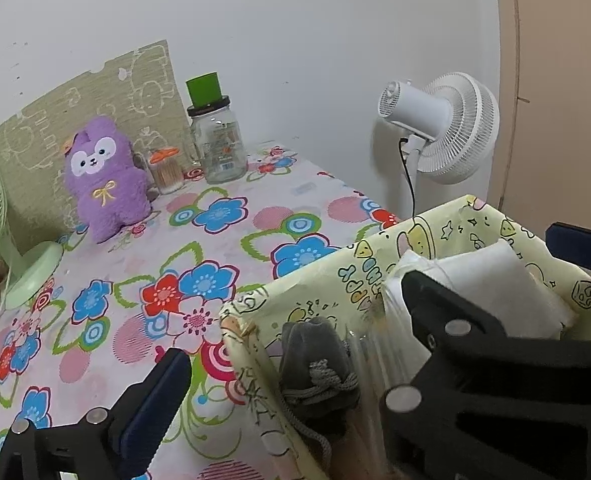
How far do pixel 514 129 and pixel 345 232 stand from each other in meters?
0.99

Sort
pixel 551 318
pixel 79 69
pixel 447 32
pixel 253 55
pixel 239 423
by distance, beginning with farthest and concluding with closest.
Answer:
pixel 447 32, pixel 253 55, pixel 79 69, pixel 239 423, pixel 551 318

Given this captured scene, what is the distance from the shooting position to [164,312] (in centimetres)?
30.1

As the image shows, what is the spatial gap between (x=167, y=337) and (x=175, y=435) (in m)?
0.10

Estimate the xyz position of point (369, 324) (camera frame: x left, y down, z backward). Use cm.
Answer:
(-5.2, 5.9, -20.8)

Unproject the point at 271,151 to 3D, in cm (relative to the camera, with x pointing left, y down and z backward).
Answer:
(4.9, -17.7, -60.1)

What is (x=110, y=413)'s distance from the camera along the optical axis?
2.69 inches

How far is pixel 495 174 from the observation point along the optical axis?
105.0 centimetres

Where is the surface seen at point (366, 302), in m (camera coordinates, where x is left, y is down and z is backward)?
(-0.047, 0.041, -0.197)

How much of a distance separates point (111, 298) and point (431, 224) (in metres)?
0.36

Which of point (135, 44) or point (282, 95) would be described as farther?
point (282, 95)

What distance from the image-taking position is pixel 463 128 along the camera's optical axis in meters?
0.57

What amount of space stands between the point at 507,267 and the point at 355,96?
0.68 m

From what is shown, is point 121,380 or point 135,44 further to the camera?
point 135,44

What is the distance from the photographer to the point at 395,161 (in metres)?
0.87

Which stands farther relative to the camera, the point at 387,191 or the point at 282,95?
the point at 387,191

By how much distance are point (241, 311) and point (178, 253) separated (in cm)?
25.5

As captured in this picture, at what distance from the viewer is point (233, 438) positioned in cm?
18.7

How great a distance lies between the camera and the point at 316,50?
23.75 inches

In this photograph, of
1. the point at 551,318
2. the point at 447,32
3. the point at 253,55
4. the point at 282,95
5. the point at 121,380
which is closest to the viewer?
the point at 551,318

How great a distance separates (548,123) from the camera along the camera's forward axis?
2.388 feet

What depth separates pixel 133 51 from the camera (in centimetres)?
44.6

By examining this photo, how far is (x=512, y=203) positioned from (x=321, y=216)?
41.91 inches
